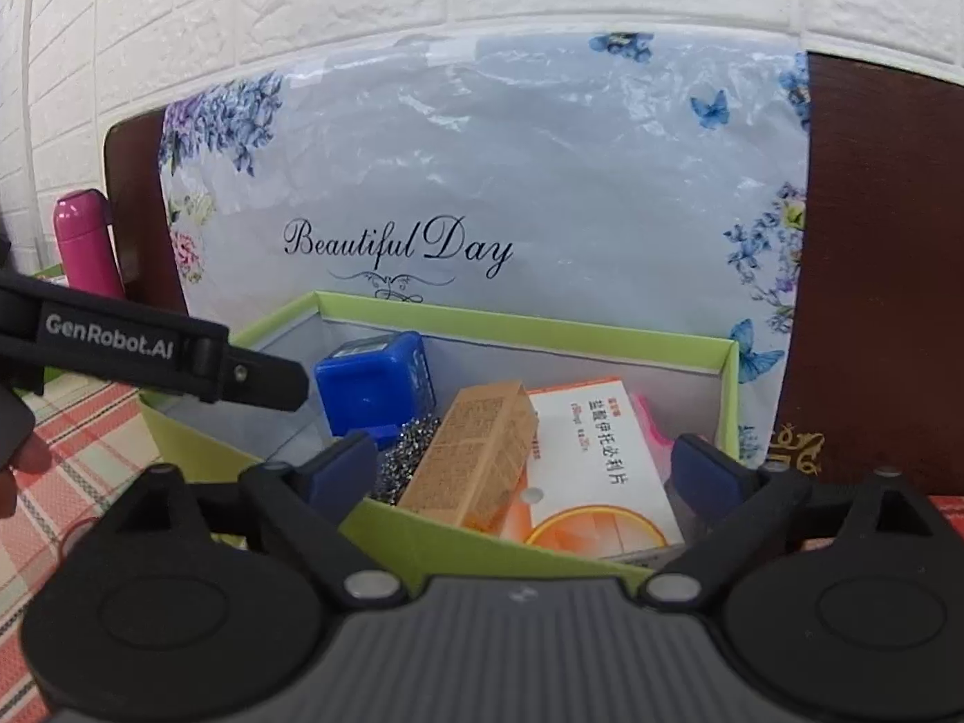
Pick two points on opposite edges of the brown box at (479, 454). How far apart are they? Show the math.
Physical span ≈ 3.7 cm
Edges: (437, 432), (519, 476)
Span in the image = √((519 - 437)² + (476 - 432)²) = 93 px
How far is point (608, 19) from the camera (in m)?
0.24
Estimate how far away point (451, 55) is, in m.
0.25
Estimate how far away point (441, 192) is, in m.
0.28
